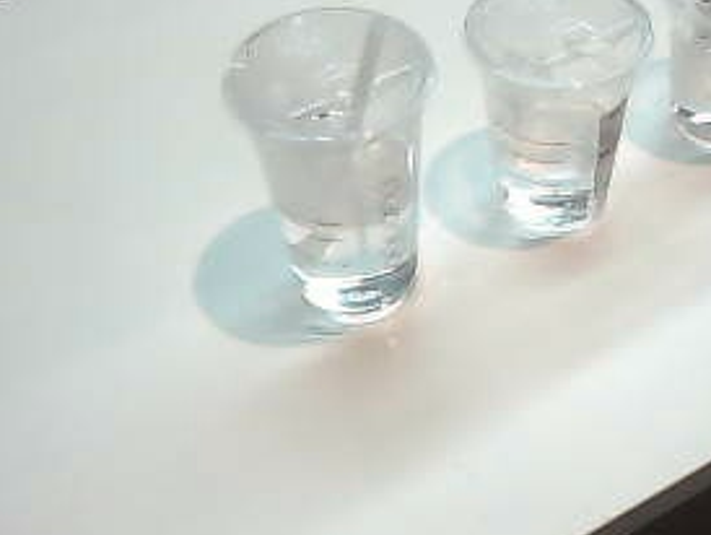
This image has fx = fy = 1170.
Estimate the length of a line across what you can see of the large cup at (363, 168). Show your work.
Real span ≈ 15.6 cm
Edge pixels: (303, 12), (409, 288)
Span in the image = sqrt((409 - 303)^2 + (288 - 12)^2) = 296 px
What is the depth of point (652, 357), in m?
0.611
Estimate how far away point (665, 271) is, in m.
0.651
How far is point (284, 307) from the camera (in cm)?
63.3
